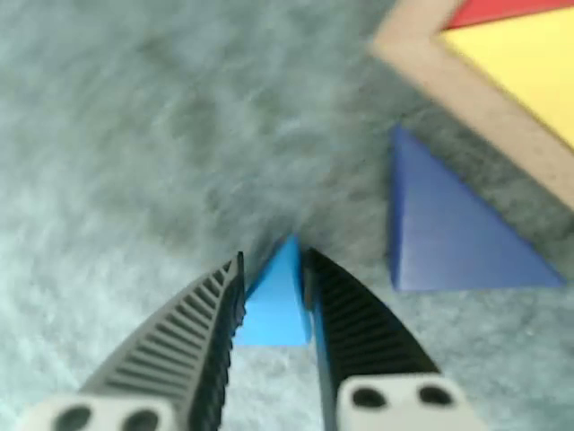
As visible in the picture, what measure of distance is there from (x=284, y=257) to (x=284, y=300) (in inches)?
0.55

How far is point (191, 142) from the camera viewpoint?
0.108m

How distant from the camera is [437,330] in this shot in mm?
134

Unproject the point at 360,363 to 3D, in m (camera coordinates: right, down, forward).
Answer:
(0.016, 0.031, 0.084)

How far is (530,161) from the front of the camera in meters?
0.101

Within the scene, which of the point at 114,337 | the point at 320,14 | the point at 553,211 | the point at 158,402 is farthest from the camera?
the point at 114,337

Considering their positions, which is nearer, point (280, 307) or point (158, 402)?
point (158, 402)

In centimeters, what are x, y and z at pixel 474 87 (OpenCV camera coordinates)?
(4.4, -3.0, 9.4)

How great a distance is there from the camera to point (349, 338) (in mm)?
91

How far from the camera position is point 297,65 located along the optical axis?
99mm

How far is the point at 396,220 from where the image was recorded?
110 mm

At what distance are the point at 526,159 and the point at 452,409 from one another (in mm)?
64

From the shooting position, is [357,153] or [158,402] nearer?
[158,402]

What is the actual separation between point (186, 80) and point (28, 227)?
0.215ft

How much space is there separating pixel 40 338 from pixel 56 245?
0.124ft

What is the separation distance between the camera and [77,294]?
0.421 feet

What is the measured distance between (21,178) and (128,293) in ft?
0.147

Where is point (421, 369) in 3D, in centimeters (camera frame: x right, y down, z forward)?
(2.8, 3.1, 8.2)

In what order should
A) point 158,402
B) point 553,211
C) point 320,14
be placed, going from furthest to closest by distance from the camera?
1. point 553,211
2. point 320,14
3. point 158,402

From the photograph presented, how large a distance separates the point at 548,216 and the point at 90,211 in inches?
5.15

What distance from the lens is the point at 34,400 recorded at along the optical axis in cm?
14.8

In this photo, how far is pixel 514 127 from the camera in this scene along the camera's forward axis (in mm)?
98

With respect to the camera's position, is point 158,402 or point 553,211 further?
point 553,211
